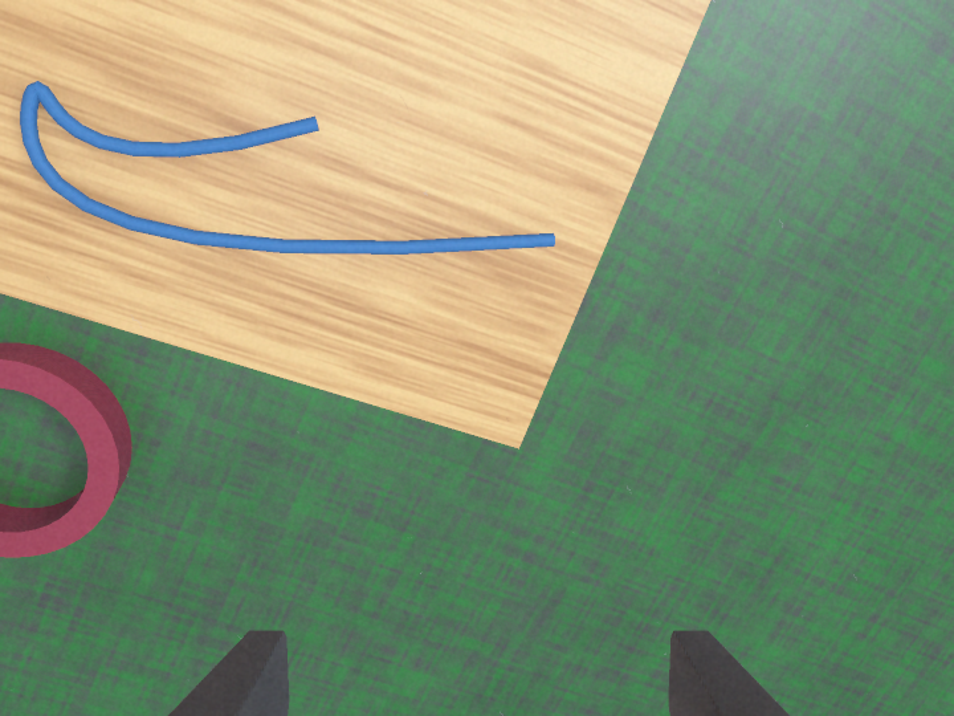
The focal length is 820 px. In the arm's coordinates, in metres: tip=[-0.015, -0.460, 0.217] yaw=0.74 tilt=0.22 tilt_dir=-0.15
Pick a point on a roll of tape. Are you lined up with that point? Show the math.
Roll of tape: pixel (96, 432)
Spot straight below the gripper: (395, 257)
Offset right in the image: about -0.145 m
Offset up in the image: about -0.076 m
Image right, in the arm's axes = (cos(yaw), sin(yaw)) = (cos(0.74), sin(0.74)) = (0.738, 0.674)
Image up, in the arm's axes = (-sin(yaw), cos(yaw)) = (-0.674, 0.738)
Move = offset right * image right + offset up * image up = -0.145 * (0.738, 0.674) + (-0.076) * (-0.674, 0.738) = (-0.056, -0.154) m
Goal = tip + move = (-0.015, -0.460) + (-0.056, -0.154) = (-0.071, -0.614) m
Length of the move = sqrt((-0.056)^2 + (-0.154)^2) = 0.164 m
Lined up (within 0.02 m)? 0.164 >= 0.02, so no
